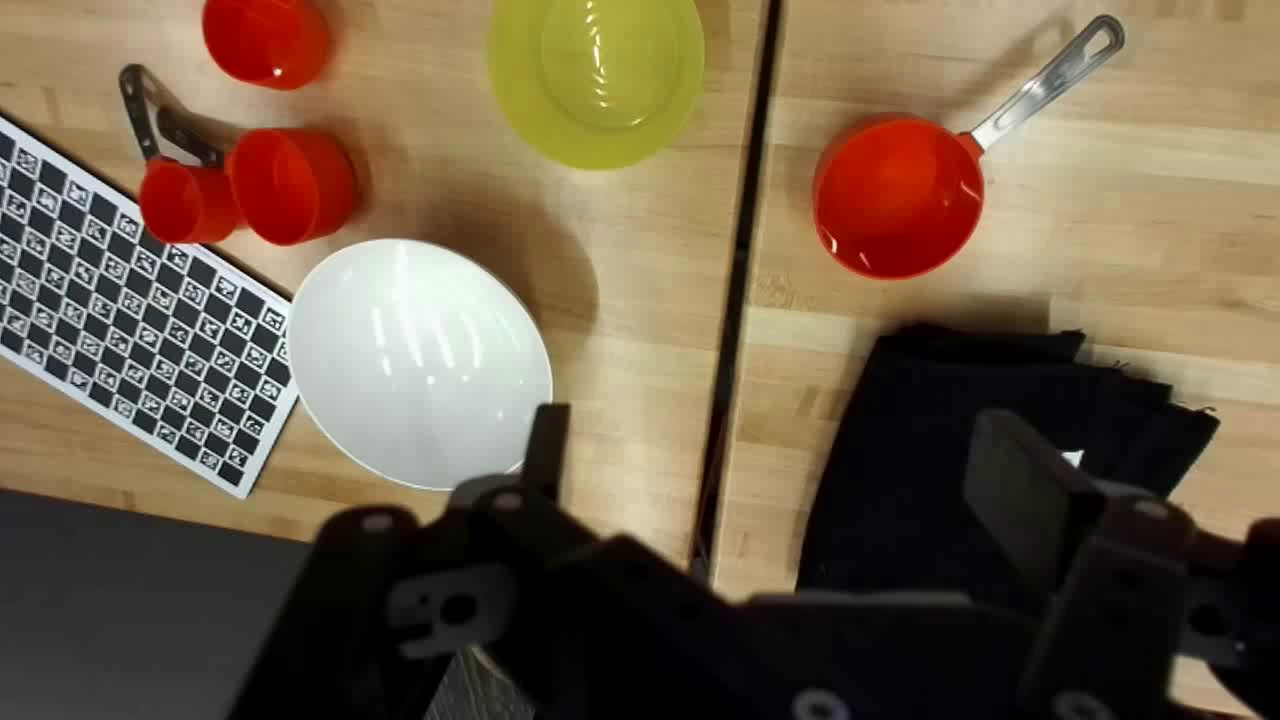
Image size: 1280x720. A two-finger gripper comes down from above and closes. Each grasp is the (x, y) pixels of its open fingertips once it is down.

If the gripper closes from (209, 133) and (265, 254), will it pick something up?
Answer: No

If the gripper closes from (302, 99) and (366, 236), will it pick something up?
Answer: No

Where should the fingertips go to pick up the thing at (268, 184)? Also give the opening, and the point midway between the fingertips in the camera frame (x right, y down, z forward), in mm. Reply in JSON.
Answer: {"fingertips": [[262, 113], [324, 248]], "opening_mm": 90, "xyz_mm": [-227, -117, 479]}

